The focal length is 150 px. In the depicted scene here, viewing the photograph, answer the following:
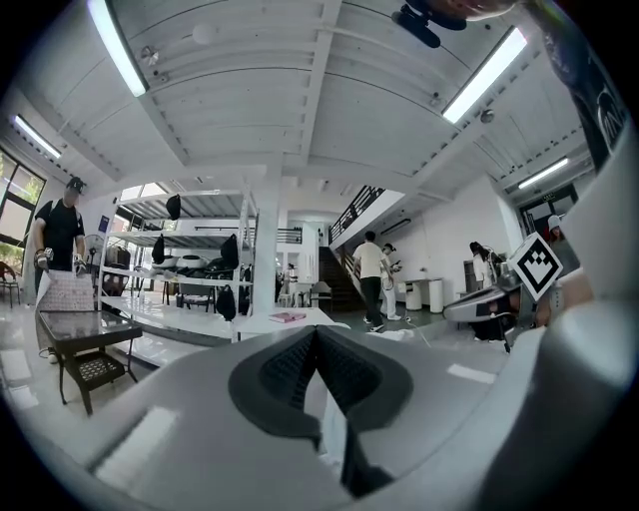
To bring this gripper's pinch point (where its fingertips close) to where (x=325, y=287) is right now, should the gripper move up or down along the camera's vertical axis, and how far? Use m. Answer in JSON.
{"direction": "down", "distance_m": 0.805}

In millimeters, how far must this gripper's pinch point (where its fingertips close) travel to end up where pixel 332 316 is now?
3606

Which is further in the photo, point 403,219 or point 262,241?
point 403,219

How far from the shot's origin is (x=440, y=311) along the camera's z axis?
2.73 meters

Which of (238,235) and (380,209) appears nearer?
(238,235)

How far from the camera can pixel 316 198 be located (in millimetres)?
7231

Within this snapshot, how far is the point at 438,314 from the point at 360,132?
12.356 feet

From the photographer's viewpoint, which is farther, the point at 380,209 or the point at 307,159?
the point at 380,209

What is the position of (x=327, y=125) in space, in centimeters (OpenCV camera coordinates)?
(15.6, -163.0, 157.9)

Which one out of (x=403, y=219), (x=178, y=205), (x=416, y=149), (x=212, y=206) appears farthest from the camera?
(x=403, y=219)

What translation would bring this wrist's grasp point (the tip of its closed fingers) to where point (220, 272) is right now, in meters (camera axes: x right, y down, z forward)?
(-0.867, 0.127, 1.109)

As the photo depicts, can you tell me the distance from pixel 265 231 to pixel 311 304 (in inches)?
92.87

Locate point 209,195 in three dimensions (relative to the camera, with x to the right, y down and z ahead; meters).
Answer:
(-1.050, -0.572, 1.254)

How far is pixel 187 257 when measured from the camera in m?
1.24

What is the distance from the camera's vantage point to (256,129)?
156.3cm

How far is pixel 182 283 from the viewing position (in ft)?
5.38

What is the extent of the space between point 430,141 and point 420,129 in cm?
30.8

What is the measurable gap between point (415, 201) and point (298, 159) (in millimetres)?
2988

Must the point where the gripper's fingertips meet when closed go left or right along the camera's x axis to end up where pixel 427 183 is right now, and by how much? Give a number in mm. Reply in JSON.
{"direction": "right", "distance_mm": 2140}

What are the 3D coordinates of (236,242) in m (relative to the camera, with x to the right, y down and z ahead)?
(-0.661, -0.091, 1.166)

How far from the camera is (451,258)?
8.970ft

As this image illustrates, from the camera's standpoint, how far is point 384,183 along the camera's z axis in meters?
2.34

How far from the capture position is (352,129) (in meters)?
1.62

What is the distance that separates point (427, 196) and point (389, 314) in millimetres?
2856

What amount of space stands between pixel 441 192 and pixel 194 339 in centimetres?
507.9

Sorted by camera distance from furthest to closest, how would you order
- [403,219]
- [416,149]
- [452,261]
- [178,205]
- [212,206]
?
1. [403,219]
2. [452,261]
3. [416,149]
4. [212,206]
5. [178,205]

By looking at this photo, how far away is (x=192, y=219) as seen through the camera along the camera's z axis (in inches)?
67.10
